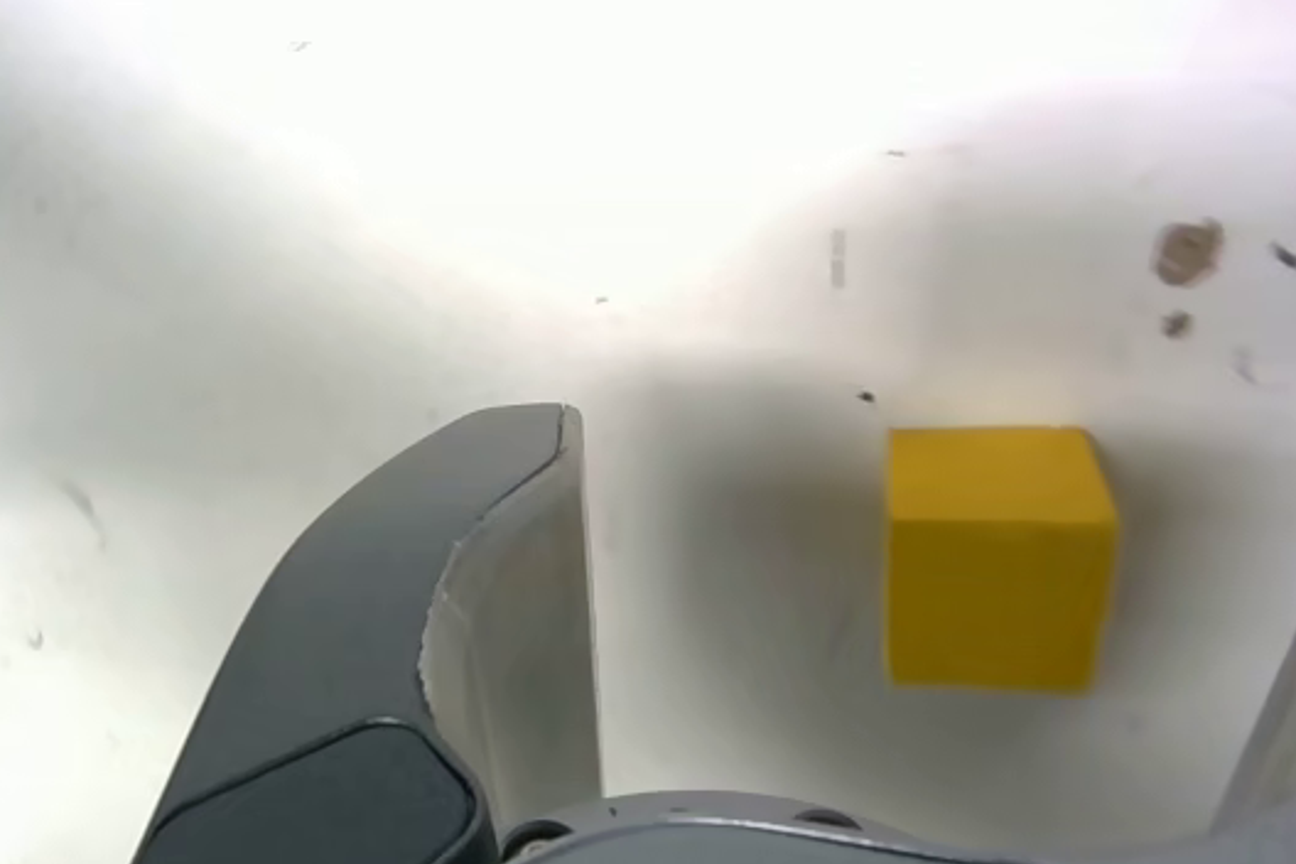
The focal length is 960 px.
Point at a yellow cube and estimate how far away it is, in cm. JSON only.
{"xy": [1002, 514], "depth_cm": 17.8}
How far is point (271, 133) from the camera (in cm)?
21.6
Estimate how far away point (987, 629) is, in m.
0.187
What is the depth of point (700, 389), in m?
0.220
